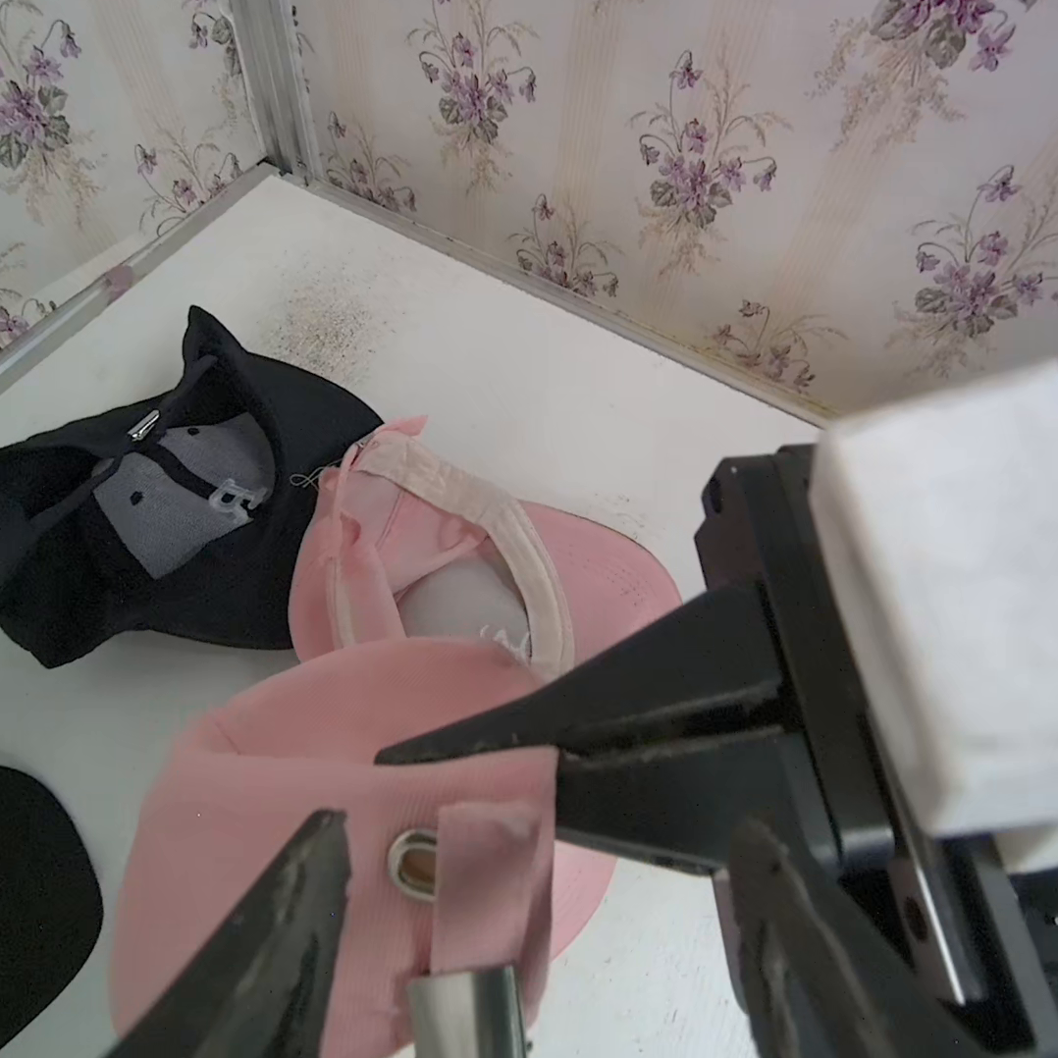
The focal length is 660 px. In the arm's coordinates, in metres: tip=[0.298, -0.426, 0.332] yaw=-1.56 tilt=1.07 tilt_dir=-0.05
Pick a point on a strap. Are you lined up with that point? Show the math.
Strap: pixel (497, 882)
Spot straight below the gripper: (535, 853)
Offset right in the picture ≈ -0.006 m
Offset up in the picture ≈ -0.003 m
Picture right, in the arm's axes = (cos(yaw), sin(yaw)) = (cos(-1.56), sin(-1.56)) = (0.011, -1.000)
Picture up, in the arm's axes = (-sin(yaw), cos(yaw)) = (1.000, 0.011)
Move = offset right × picture right + offset up × picture up = -0.006 × (0.011, -1.000) + (-0.003) × (1.000, 0.011) = (-0.003, 0.006) m
Target = tip + move = (0.298, -0.426) + (-0.003, 0.006) = (0.295, -0.420) m
Distance to move = √((-0.003)² + 0.006²) = 0.007 m
Lined up (within 0.02 m)? 0.007 < 0.02, so yes
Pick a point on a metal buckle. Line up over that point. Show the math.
Metal buckle: pixel (467, 1010)
Spot straight below the gripper: (535, 853)
Offset right in the picture ≈ -0.010 m
Offset up in the picture ≈ -0.020 m
Picture right, in the arm's axes = (cos(yaw), sin(yaw)) = (cos(-1.56), sin(-1.56)) = (0.011, -1.000)
Picture up, in the arm's axes = (-sin(yaw), cos(yaw)) = (1.000, 0.011)
Move = offset right × picture right + offset up × picture up = -0.010 × (0.011, -1.000) + (-0.020) × (1.000, 0.011) = (-0.020, 0.010) m
Target = tip + move = (0.298, -0.426) + (-0.020, 0.010) = (0.278, -0.416) m
Distance to move = √((-0.020)² + 0.010²) = 0.022 m
Already lined up (within 0.02 m)? 0.022 ≥ 0.02, so no
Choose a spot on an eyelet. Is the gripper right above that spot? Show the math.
Eyelet: pixel (416, 858)
Spot straight below the gripper: (535, 853)
Offset right in the picture ≈ -0.020 m
Offset up in the picture ≈ 0.000 m
Picture right, in the arm's axes = (cos(yaw), sin(yaw)) = (cos(-1.56), sin(-1.56)) = (0.011, -1.000)
Picture up, in the arm's axes = (-sin(yaw), cos(yaw)) = (1.000, 0.011)
Move = offset right × picture right + offset up × picture up = -0.020 × (0.011, -1.000) + 0.000 × (1.000, 0.011) = (0.000, 0.020) m
Target = tip + move = (0.298, -0.426) + (0.000, 0.020) = (0.298, -0.406) m
Distance to move = √(0.000² + 0.020²) = 0.02000 m
Lined up (within 0.02 m)? 0.02000 ≥ 0.02, so no
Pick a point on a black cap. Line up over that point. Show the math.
Black cap: pixel (75, 547)
Spot straight below the gripper: (535, 853)
Offset right in the picture ≈ -0.270 m
Offset up in the picture ≈ 0.185 m
Picture right, in the arm's axes = (cos(yaw), sin(yaw)) = (cos(-1.56), sin(-1.56)) = (0.011, -1.000)
Picture up, in the arm's axes = (-sin(yaw), cos(yaw)) = (1.000, 0.011)
Move = offset right × picture right + offset up × picture up = -0.270 × (0.011, -1.000) + 0.185 × (1.000, 0.011) = (0.182, 0.272) m
Target = tip + move = (0.298, -0.426) + (0.182, 0.272) = (0.480, -0.154) m
Distance to move = √(0.182² + 0.272²) = 0.327 m
Already lined up (within 0.02 m)? 0.327 ≥ 0.02, so no
